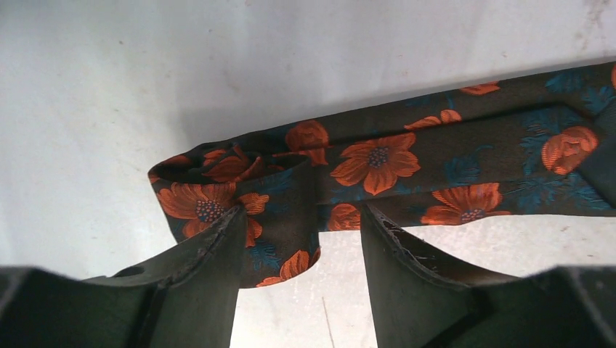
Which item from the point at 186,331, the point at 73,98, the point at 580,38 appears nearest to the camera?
the point at 186,331

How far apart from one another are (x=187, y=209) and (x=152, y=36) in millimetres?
91

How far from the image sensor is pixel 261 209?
139 millimetres

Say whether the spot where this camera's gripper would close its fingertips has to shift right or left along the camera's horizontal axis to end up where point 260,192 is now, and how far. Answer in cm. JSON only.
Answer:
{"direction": "left", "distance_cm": 1.9}

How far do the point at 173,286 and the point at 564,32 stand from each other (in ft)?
0.602

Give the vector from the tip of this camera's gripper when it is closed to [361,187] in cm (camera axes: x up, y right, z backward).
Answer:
(1.1, 3.0, -1.7)

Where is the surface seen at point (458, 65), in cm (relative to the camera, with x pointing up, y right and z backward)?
(5.3, 7.1, -14.9)

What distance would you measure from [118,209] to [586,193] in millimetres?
272

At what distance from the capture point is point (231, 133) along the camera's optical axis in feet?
0.573

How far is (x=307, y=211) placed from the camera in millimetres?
153

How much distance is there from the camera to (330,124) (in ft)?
0.530

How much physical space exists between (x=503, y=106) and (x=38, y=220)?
296mm

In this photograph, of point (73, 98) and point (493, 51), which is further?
point (73, 98)

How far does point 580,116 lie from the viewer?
142 mm

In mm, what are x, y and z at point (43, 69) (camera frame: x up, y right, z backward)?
(58, -147, -171)

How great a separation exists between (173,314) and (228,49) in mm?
133

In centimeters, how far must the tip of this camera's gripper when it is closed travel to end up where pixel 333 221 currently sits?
3.7

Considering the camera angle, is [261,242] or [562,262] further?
[562,262]

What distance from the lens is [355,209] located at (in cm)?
17.7

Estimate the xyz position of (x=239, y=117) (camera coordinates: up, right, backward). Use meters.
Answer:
(0.032, -0.039, -0.170)

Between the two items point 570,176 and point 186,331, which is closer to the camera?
point 186,331

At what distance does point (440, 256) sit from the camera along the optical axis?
8.5 cm

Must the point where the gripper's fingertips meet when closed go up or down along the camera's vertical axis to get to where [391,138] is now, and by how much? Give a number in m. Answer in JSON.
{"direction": "up", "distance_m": 0.036}

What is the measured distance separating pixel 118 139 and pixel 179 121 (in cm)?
4.1

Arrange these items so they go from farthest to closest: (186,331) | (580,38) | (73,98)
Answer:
(73,98) → (580,38) → (186,331)

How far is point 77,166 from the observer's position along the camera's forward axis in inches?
7.62

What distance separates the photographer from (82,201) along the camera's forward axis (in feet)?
0.669
